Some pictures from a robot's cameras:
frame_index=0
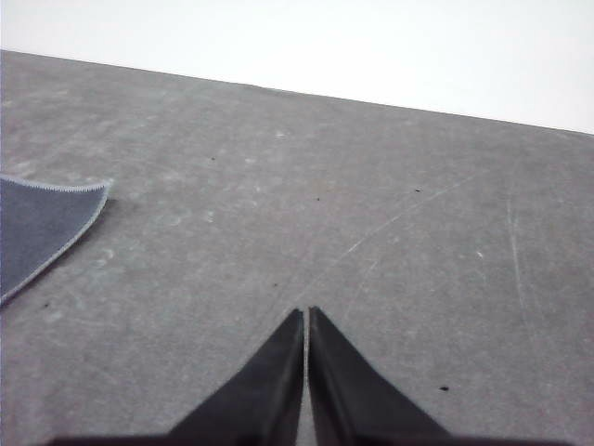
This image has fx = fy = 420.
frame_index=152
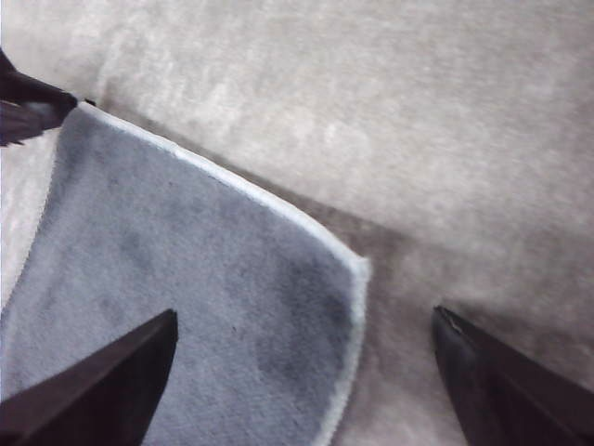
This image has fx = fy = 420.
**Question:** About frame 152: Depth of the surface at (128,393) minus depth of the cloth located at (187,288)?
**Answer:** -9.3 centimeters

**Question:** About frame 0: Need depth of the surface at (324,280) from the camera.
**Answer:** 31.2 centimeters

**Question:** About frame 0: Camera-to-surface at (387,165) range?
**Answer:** 49.2 centimeters

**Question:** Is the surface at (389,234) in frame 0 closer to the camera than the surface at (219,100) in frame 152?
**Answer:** no

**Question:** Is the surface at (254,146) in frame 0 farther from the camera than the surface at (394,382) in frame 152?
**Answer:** yes

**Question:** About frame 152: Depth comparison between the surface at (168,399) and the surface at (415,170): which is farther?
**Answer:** the surface at (168,399)

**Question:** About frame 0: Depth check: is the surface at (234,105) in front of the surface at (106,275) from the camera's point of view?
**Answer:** no

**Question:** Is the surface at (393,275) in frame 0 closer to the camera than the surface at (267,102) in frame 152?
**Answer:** no

